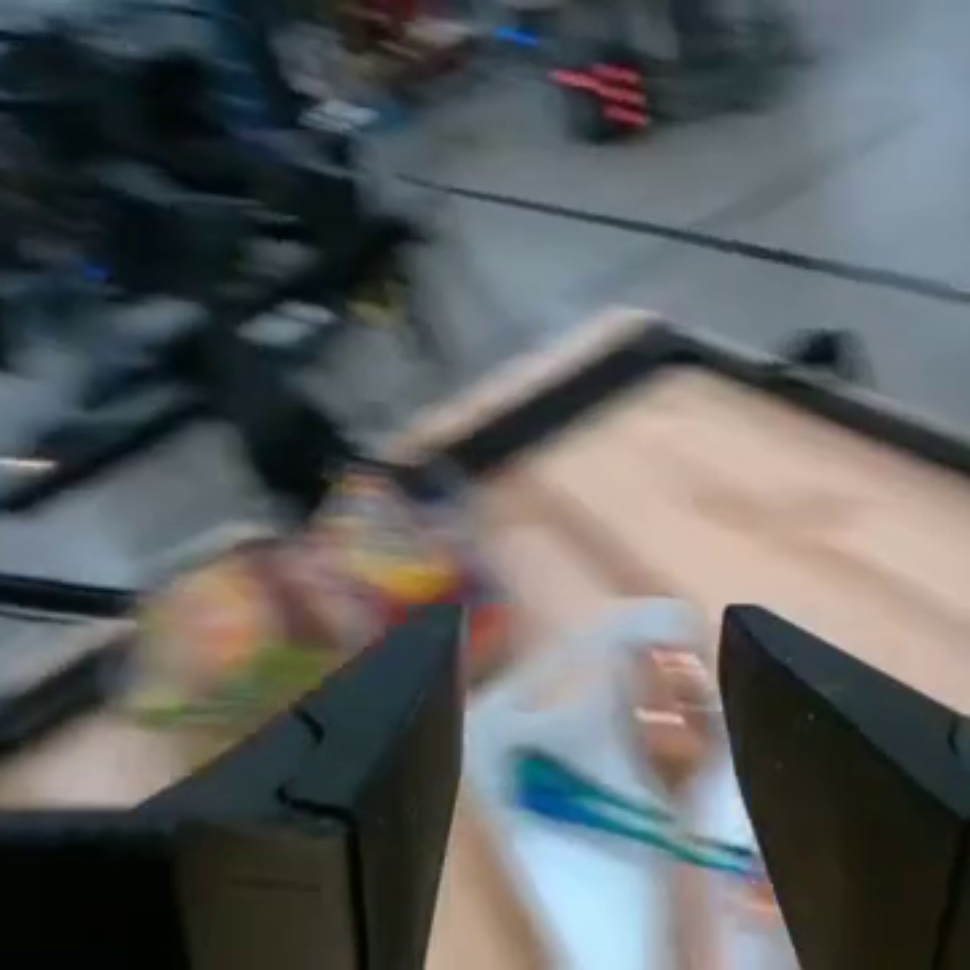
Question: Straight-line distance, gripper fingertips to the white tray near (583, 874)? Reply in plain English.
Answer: 380 mm in a straight line.

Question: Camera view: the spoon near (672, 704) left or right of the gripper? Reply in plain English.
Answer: Right, that's it.

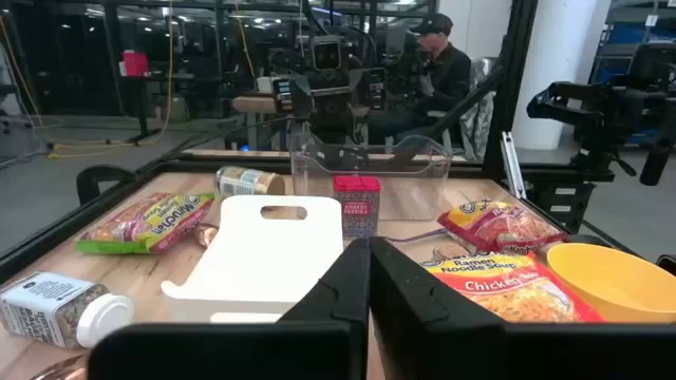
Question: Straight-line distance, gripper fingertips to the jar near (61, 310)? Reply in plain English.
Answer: 308 mm in a straight line.

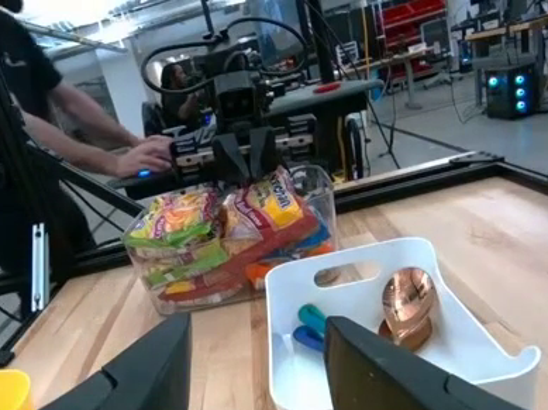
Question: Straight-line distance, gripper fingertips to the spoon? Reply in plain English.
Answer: 306 mm in a straight line.

